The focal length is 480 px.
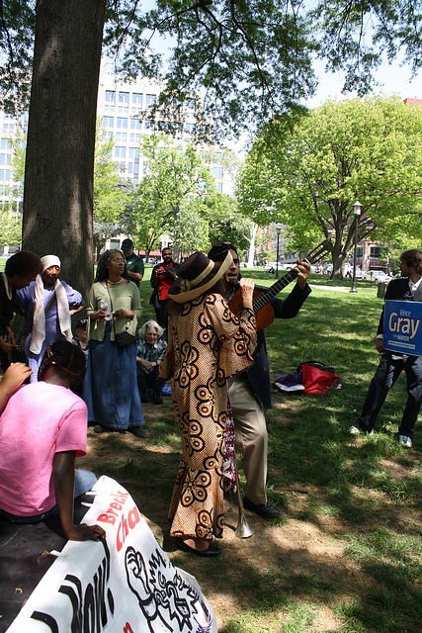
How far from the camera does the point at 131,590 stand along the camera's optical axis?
6.66 ft

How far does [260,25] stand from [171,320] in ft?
39.7

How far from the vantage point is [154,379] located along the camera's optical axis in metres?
6.73

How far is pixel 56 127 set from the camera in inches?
227

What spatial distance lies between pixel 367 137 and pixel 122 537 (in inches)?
1321

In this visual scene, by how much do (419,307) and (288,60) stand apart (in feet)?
37.0

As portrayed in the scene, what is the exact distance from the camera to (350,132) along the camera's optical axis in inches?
1229

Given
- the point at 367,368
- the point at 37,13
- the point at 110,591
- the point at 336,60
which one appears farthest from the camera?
the point at 336,60

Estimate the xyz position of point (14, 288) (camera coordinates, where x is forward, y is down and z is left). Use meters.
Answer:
(4.59, -0.27, 1.89)

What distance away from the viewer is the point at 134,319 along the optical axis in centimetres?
538

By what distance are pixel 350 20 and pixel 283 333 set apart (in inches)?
328

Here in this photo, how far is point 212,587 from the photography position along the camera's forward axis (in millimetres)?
2953

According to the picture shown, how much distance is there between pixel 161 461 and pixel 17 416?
2.80 metres

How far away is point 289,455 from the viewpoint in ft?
16.1

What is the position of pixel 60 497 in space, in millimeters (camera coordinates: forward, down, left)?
(2066, 780, 650)

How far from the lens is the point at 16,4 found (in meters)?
11.8

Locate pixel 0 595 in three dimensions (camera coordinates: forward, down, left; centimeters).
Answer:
(167, 97, 73)

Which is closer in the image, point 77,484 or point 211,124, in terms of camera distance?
point 77,484

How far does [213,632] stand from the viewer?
2.48 meters

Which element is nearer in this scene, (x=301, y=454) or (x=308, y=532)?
(x=308, y=532)

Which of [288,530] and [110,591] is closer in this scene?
[110,591]

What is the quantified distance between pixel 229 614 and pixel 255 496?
1054 millimetres

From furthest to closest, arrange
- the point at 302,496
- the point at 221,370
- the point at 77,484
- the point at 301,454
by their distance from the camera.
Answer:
the point at 301,454 > the point at 302,496 > the point at 221,370 > the point at 77,484
